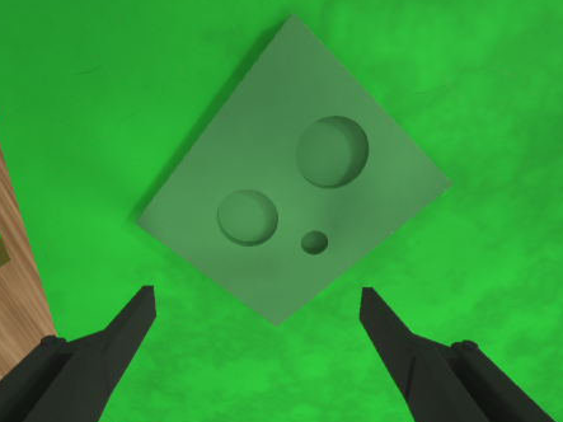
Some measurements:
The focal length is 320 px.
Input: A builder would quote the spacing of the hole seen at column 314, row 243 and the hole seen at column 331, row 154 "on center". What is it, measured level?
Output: ~5 centimeters
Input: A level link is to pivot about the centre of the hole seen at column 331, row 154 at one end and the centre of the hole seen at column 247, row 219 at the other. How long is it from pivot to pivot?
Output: ~6 centimeters
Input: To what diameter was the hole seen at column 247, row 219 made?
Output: ~4 centimeters
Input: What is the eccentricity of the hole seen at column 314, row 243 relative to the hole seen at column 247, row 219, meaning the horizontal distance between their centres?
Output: ~4 centimeters
